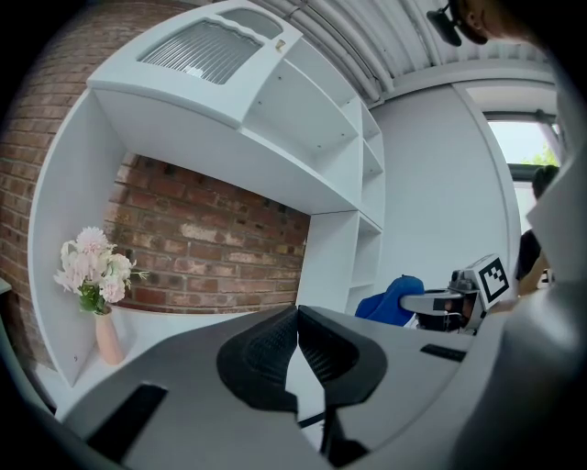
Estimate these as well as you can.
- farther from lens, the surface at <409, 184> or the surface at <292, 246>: the surface at <409, 184>
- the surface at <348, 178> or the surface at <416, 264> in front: the surface at <348, 178>
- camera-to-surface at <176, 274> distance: 36.4 centimeters
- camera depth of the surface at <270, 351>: 6.9 centimeters
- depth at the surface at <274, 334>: 7.6 centimeters
